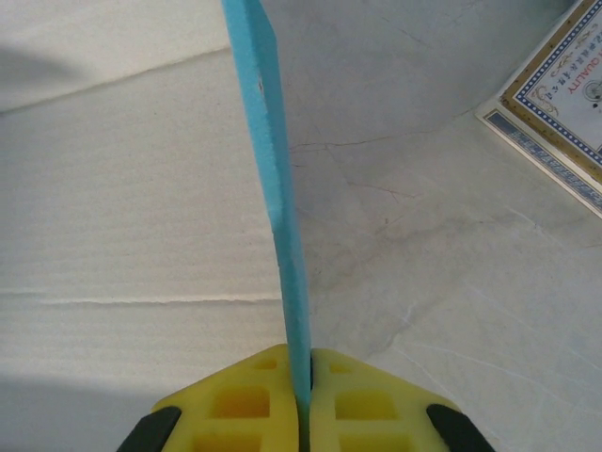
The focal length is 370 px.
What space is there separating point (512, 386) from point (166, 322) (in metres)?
0.140

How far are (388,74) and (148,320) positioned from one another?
140 mm

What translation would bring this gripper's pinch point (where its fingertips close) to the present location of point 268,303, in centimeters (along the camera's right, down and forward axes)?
(-1.3, -0.4, 5.6)

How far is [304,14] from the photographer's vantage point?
151 mm

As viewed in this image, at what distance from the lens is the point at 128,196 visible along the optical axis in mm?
153

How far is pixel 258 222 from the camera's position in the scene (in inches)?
5.90

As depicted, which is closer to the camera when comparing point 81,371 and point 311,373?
point 311,373

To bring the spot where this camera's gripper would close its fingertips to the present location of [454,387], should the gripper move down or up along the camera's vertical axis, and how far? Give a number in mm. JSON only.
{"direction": "down", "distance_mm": 28}

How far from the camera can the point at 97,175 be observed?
15.4cm

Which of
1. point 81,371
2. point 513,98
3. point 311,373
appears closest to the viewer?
point 311,373

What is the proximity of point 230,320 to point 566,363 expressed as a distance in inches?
5.24

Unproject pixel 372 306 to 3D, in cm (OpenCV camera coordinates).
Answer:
(3.0, 3.1, 14.7)

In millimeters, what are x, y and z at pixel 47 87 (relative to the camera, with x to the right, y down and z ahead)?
(-106, -59, 155)

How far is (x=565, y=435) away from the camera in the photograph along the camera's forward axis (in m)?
0.142

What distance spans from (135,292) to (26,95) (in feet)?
0.315

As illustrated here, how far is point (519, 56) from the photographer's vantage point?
0.478 feet

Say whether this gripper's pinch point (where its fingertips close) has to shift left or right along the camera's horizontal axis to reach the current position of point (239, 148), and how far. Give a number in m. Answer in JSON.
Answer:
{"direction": "left", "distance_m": 0.025}

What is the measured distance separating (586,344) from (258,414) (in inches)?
5.50

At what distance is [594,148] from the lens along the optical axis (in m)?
0.126

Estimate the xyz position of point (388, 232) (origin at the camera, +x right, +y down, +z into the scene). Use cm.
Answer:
(3.7, 0.2, 14.7)

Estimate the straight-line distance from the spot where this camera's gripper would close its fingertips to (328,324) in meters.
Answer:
0.056

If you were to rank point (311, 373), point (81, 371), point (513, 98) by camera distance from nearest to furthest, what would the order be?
point (311, 373) < point (513, 98) < point (81, 371)

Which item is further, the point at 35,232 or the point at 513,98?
the point at 35,232

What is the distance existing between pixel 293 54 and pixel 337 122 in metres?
0.034

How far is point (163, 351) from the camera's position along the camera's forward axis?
151 mm

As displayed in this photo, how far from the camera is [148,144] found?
0.153m

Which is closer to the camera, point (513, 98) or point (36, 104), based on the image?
point (513, 98)
